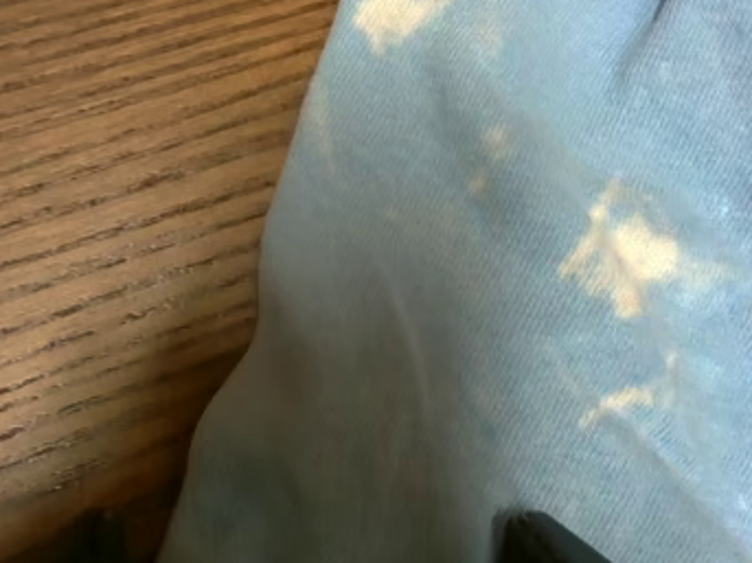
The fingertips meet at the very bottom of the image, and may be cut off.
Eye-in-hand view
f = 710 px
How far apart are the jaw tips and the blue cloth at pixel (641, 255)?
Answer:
65 millimetres
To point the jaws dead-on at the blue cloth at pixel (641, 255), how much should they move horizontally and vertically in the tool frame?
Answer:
50 millimetres to the right and 31 millimetres up
